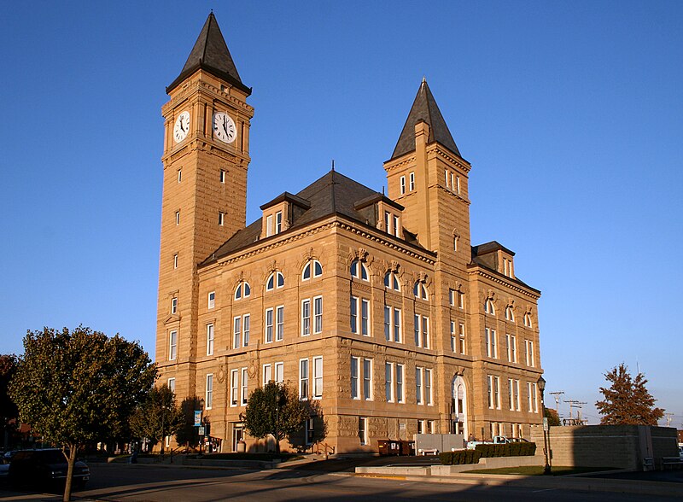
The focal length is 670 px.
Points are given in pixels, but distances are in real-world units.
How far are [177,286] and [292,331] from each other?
50.3ft

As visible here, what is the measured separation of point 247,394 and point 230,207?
1835cm

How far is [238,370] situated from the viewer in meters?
49.4

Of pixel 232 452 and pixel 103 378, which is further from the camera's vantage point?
pixel 232 452

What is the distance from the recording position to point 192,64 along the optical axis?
6128 cm

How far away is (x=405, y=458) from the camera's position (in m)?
40.2

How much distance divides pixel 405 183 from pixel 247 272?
53.4 ft

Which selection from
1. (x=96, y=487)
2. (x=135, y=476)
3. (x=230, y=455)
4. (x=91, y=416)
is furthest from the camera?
(x=230, y=455)

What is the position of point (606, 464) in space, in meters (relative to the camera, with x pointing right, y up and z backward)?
(13.48, -10.83, -33.88)

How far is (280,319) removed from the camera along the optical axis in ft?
155

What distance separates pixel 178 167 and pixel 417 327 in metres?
25.7

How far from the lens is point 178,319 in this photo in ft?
181

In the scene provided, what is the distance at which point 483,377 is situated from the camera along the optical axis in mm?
55031

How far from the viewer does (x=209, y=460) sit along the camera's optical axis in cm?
4147

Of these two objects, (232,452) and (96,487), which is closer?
(96,487)

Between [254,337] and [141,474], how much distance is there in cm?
1637

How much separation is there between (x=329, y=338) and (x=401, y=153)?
2199 centimetres

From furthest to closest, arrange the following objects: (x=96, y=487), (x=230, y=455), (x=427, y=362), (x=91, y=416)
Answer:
1. (x=427, y=362)
2. (x=230, y=455)
3. (x=96, y=487)
4. (x=91, y=416)

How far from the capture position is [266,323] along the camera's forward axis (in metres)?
48.2

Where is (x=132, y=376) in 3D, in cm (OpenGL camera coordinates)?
(-745, -449, -2377)

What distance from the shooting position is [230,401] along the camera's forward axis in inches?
1941

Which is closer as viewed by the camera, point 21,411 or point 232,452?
point 21,411

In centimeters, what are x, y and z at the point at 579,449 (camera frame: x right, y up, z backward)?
(1253, -1046, -3509)
